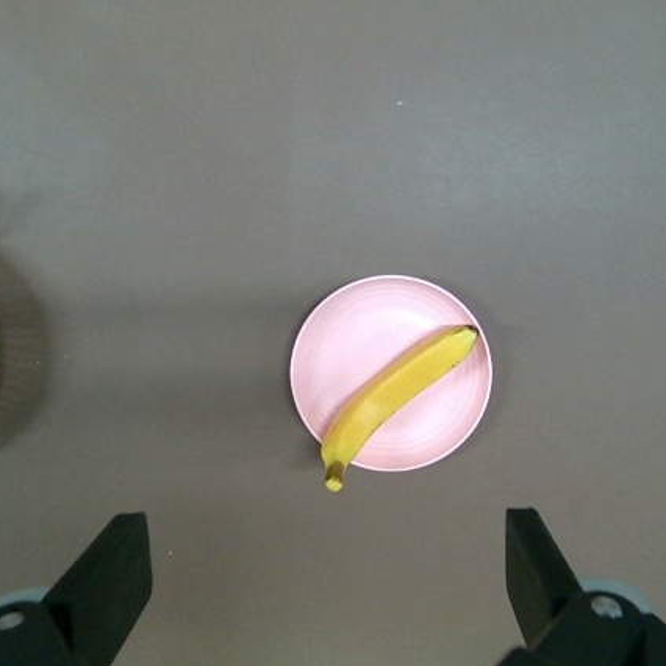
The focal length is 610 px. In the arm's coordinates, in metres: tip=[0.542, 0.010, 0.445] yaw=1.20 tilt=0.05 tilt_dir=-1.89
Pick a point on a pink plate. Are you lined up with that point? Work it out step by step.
Pink plate: pixel (372, 318)
Where the gripper would land: (376, 308)
Gap right in the image ~ -0.003 m
Gap up in the image ~ -0.010 m
Image right, in the arm's axes = (cos(yaw), sin(yaw)) = (cos(1.20), sin(1.20)) = (0.362, 0.932)
Image up, in the arm's axes = (-sin(yaw), cos(yaw)) = (-0.932, 0.362)
Move = gap right * image right + gap up * image up = -0.003 * (0.362, 0.932) + (-0.010) * (-0.932, 0.362) = (0.008, -0.006) m
Goal = tip + move = (0.542, 0.010) + (0.008, -0.006) = (0.550, 0.004) m
Length of the move = sqrt(0.008**2 + (-0.006)**2) = 0.010 m
Lined up (within 0.02 m)? 0.010 < 0.02, so yes
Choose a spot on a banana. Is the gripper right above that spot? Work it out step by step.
Banana: pixel (446, 349)
Where the gripper would land: (376, 308)
Gap right in the image ~ 0.067 m
Gap up in the image ~ -0.035 m
Image right, in the arm's axes = (cos(yaw), sin(yaw)) = (cos(1.20), sin(1.20)) = (0.362, 0.932)
Image up, in the arm's axes = (-sin(yaw), cos(yaw)) = (-0.932, 0.362)
Move = gap right * image right + gap up * image up = 0.067 * (0.362, 0.932) + (-0.035) * (-0.932, 0.362) = (0.057, 0.050) m
Goal = tip + move = (0.542, 0.010) + (0.057, 0.050) = (0.599, 0.060) m
Length of the move = sqrt(0.057**2 + 0.050**2) = 0.076 m
Lined up (within 0.02 m)? 0.076 >= 0.02, so no
